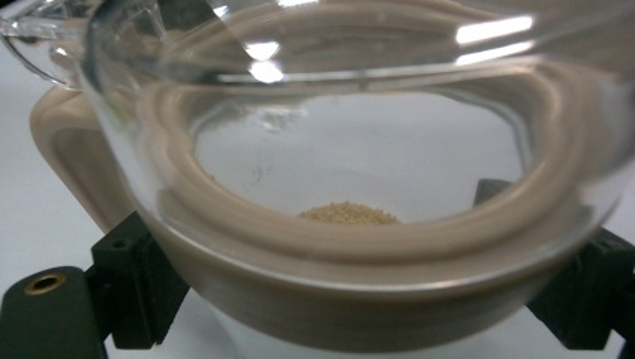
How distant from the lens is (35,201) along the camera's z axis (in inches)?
6.45

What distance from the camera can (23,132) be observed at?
0.20 m

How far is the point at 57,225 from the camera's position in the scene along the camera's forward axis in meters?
0.15

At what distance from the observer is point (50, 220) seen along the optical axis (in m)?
0.15

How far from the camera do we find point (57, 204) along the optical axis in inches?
6.35

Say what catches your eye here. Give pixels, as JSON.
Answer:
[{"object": "beige handle", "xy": [63, 160]}, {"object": "beige band", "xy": [360, 259]}]

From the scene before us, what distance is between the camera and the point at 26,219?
156 mm

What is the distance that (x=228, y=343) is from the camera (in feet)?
0.33
